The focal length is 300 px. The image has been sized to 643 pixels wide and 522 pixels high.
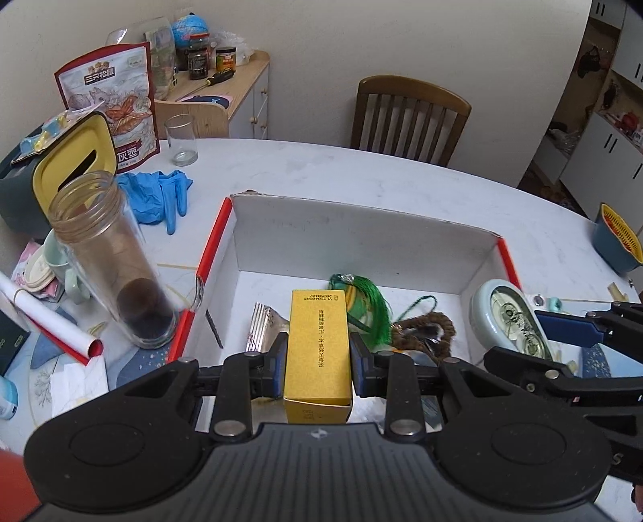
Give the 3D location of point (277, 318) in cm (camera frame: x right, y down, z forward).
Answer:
(-3.6, 4.5, 26.3)

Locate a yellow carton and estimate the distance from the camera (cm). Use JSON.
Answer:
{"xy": [318, 345], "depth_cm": 13.7}

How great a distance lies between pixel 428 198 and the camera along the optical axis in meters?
0.48

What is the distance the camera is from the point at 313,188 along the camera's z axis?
455 mm

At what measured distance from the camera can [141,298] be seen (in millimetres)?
218

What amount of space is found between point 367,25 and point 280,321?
3.478 ft

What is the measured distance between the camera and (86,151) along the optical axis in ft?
1.05

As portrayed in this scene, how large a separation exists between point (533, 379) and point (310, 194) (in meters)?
0.39

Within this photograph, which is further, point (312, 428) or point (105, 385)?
point (105, 385)

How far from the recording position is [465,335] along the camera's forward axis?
1.040ft

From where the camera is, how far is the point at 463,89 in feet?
3.12

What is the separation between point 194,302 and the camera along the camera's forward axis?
200 millimetres

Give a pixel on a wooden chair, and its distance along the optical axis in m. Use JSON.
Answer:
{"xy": [410, 117], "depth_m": 1.044}

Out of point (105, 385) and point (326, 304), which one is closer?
point (326, 304)

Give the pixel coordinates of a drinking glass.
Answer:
[181,141]

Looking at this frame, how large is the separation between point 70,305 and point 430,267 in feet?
1.43

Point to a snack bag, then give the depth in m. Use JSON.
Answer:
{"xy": [109, 105], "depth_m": 0.345}

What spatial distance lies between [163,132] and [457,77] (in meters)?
1.06

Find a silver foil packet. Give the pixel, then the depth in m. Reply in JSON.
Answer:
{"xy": [261, 325], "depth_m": 0.256}

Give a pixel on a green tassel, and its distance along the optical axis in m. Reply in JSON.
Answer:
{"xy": [370, 305], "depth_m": 0.268}

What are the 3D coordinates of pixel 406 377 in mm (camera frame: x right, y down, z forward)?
(27, 33, 83)

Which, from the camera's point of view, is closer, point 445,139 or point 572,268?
point 572,268

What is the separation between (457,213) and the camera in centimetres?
46.3
